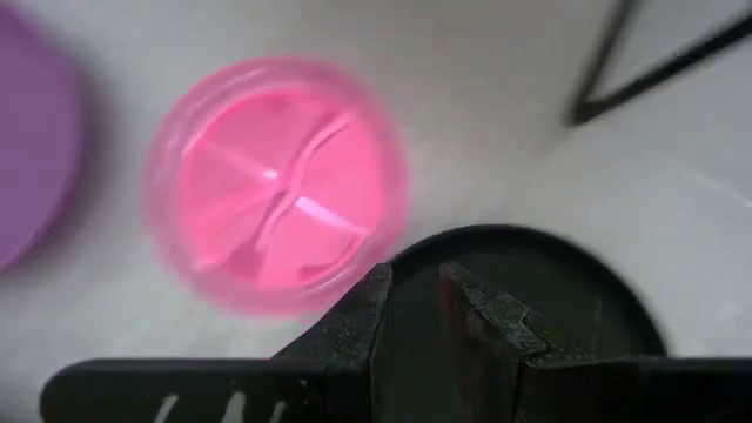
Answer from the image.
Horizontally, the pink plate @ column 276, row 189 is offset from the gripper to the left.
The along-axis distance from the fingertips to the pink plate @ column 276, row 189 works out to 139 mm.
